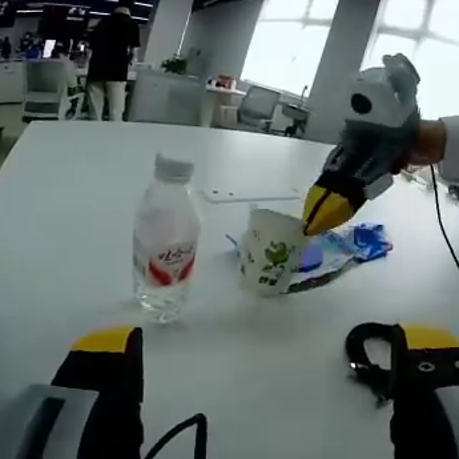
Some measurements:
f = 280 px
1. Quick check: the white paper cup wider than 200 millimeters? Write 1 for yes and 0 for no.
0
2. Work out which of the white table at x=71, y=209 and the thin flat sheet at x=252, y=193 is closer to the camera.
white table
